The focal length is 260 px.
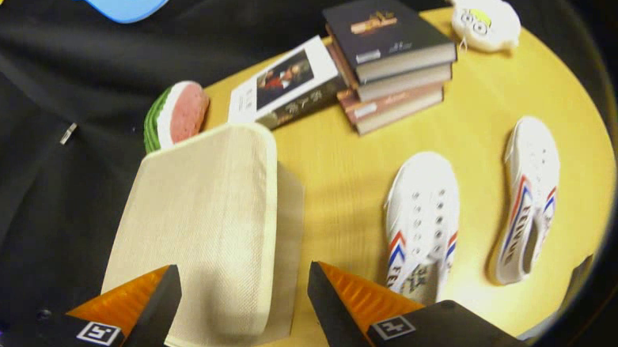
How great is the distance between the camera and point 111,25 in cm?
53.0

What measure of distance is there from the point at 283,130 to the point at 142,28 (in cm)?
63.9

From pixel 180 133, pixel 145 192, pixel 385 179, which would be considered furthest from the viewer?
pixel 180 133

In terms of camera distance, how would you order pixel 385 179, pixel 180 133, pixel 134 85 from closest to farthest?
pixel 385 179, pixel 180 133, pixel 134 85

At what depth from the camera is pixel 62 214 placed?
64.4 centimetres

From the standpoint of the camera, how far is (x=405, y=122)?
412mm

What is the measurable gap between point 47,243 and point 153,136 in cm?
70.0

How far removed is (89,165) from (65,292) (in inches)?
25.23

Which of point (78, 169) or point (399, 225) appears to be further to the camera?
point (78, 169)

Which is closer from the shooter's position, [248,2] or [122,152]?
[248,2]

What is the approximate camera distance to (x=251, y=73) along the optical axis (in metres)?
0.709

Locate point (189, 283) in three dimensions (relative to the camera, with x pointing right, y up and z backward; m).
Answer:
(-0.099, -0.115, -0.193)

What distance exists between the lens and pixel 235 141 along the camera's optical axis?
269 millimetres

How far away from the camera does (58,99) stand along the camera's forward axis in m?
0.653

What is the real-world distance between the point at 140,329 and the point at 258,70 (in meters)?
0.767

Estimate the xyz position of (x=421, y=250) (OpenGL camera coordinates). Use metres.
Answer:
(0.137, -0.101, -0.275)

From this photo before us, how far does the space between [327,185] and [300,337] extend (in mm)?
272

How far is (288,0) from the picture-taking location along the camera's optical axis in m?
0.604

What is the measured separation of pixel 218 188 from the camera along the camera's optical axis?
243 millimetres

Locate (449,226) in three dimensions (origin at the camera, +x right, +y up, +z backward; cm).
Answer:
(17.1, -7.0, -27.0)

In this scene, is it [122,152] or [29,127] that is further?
[122,152]

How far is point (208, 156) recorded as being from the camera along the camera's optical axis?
0.273m

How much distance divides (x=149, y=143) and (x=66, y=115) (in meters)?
0.697
